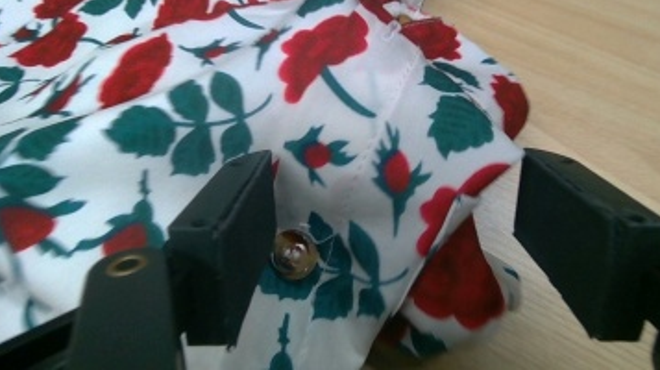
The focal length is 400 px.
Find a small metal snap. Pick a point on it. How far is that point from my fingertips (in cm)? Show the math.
Where the fingertips would meet: at (391, 171), depth ≈ 11.2 cm
Small metal snap: at (296, 254), depth ≈ 10.7 cm
Ahead = object depth - fingertip depth = 10.7 - 11.2 = -0.5 cm
Right of the fingertips ≈ -2.6 cm
Down from the fingertips ≈ 2.2 cm
Total distance = √(ahead² + right² + down²) = √((-0.5)² + (-2.6)² + 2.2²) = 3.4 cm
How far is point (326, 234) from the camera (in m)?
0.11
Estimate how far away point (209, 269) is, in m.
0.06
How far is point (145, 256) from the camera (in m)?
0.06
